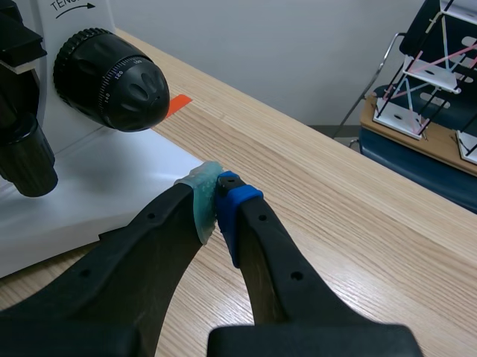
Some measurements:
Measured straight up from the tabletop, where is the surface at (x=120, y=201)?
~49 millimeters.
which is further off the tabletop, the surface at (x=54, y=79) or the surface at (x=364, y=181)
The surface at (x=54, y=79).
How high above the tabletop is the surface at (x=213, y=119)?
~0 millimeters.
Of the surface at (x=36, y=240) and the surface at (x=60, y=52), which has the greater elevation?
The surface at (x=60, y=52).
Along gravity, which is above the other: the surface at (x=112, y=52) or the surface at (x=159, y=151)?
The surface at (x=112, y=52).
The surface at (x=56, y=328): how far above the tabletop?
~189 millimeters.
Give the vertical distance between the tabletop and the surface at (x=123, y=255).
~171 millimeters.
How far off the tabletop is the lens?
~242 millimeters.
